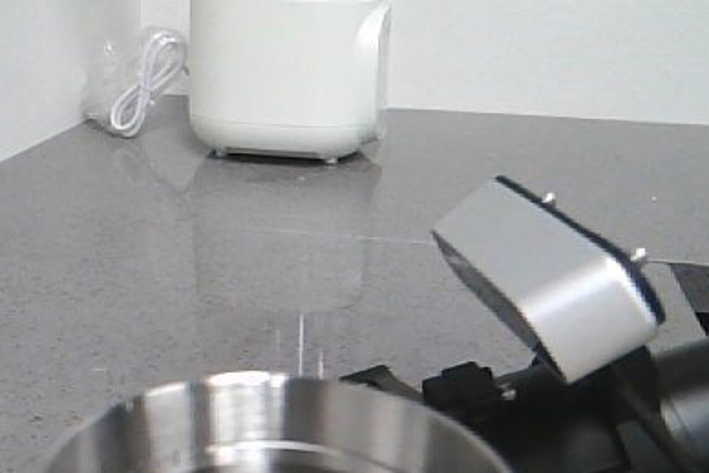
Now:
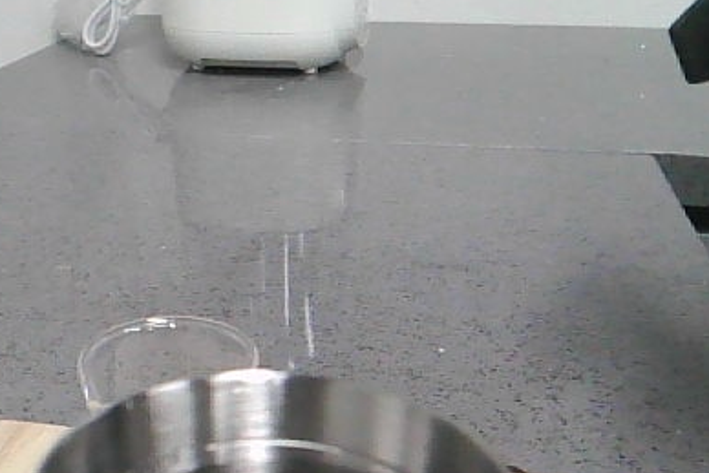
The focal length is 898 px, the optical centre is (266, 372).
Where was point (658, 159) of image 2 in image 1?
[673, 268]
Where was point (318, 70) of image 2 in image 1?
[338, 160]
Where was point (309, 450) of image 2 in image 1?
moved
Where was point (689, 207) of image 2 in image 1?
[703, 314]
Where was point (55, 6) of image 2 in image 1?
[84, 87]
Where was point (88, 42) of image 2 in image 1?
[115, 125]
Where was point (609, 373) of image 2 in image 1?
out of view
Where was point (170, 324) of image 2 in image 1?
hidden
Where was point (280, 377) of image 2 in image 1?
moved
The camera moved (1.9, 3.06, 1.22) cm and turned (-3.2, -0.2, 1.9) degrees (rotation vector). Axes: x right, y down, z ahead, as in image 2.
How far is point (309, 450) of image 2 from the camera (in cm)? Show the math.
Same point in image 1: it moved, so can't triangulate
Depth by eye ≈ 10.7 cm
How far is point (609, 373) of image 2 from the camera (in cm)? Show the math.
Same point in image 1: out of view, so can't triangulate
Depth by eye ≈ 39.9 cm
